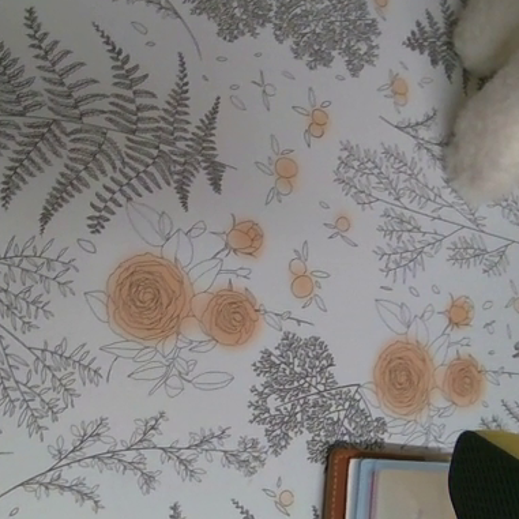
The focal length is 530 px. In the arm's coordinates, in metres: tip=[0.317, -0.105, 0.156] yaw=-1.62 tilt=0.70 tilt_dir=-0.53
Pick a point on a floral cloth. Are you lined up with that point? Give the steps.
Floral cloth: at (105, 222)
Going straight down, the gripper lands at: (69, 395)
Error right in the picture ≈ 0.014 m
Error up in the picture ≈ 0.075 m
Picture right, in the arm's axes = (cos(yaw), sin(yaw)) = (cos(-1.62), sin(-1.62)) = (-0.049, -0.999)
Picture up, in the arm's axes = (-sin(yaw), cos(yaw)) = (0.999, -0.049)
Move = error right × picture right + error up × picture up = 0.014 × (-0.049, -0.999) + 0.075 × (0.999, -0.049) = (0.074, -0.018) m
Goal = tip + move = (0.317, -0.105) + (0.074, -0.018) = (0.391, -0.123) m
Distance to move = √(0.074² + (-0.018)²) = 0.076 m
Lined up (within 0.02 m)? 0.076 ≥ 0.02, so no
